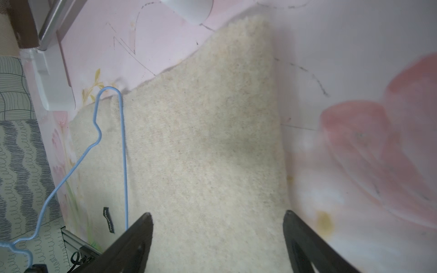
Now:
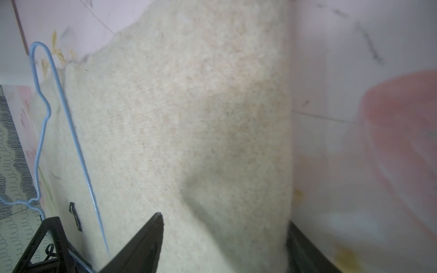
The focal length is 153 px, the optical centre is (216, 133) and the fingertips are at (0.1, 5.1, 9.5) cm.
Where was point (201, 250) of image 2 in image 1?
[225, 225]
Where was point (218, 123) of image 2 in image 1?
[237, 133]
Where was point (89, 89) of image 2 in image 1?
[134, 113]
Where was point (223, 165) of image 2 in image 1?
[241, 159]
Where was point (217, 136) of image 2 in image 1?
[237, 141]
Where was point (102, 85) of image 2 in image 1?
[146, 110]
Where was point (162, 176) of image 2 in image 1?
[194, 173]
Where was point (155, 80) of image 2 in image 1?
[190, 107]
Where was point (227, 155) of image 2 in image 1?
[244, 152]
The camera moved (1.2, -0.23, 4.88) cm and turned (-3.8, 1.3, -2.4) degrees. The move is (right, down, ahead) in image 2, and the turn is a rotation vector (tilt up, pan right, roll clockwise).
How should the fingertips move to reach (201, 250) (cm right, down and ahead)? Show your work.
In image 1: (225, 225)
Lens distortion: small
With the camera's turn undone = (225, 225) rotated by (3.8, -1.3, 2.4) degrees = (218, 212)
Parallax in y = 212 − 250 = -38 px
Pixels from centre = 212 − 133 = 79 px
Depth = (focal length × move down − pixels from centre × move ahead) / parallax = (153 × (-0.23) − 79 × 4.88) / (-38) = (-35.19 − 385.52) / (-38) = -420.71 / (-38) = 11.1 cm
Right of the camera ≈ -1.1 cm
Down from the camera ≈ 7.9 cm
Offset = (right, down, depth) − fingertips = (-1.1, 7.9, 11.1) − (0.1, 5.1, 9.5) = (-1.2, 2.8, 1.6) cm
If I closed now, would that point be between the fingertips? no
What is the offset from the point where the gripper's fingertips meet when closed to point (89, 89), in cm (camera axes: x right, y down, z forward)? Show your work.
In image 1: (134, 113)
Lens distortion: small
With the camera's turn undone = (134, 113) rotated by (3.8, -1.3, 2.4) degrees = (130, 99)
Parallax in x = 130 − 89 = 41 px
Pixels from centre = 130 − 216 = -86 px
Depth = (focal length × move right − pixels from centre × move ahead) / parallax = (153 × 1.2 − (-86) × 4.88) / 41 = (183.6 − (-419.68)) / 41 = 603.28 / 41 = 14.7 cm
Right of the camera ≈ -12.2 cm
Down from the camera ≈ -3.9 cm
Offset = (right, down, depth) − fingertips = (-12.2, -3.9, 14.7) − (0.1, 5.1, 9.5) = (-12.3, -9.0, 5.2) cm
If I closed now, would that point be between the fingertips? no
